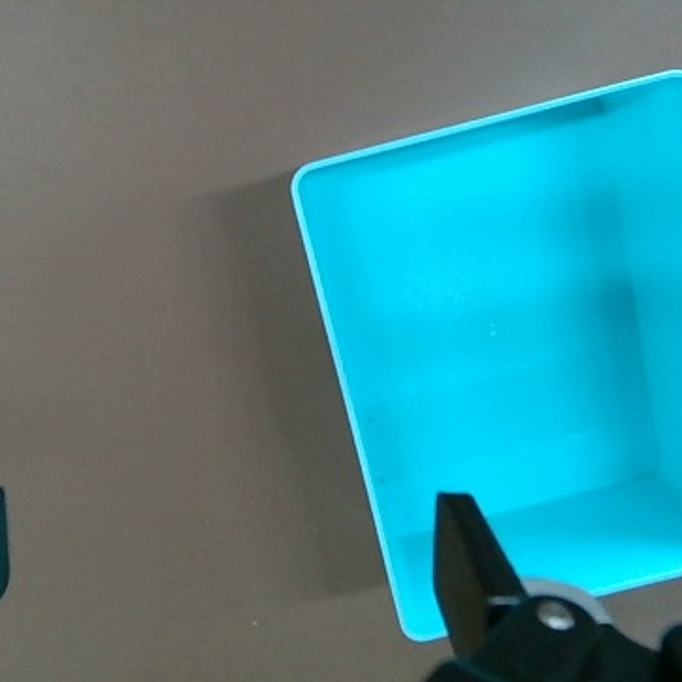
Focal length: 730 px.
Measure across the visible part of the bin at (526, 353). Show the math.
Actual size ≈ 32.4 cm
Opposite edges: (489, 118), (608, 595)
Size in the image = √((608 − 489)² + (595 − 118)²) = 492 px
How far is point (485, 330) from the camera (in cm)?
53.7
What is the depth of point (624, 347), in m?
0.541
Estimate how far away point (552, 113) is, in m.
0.511
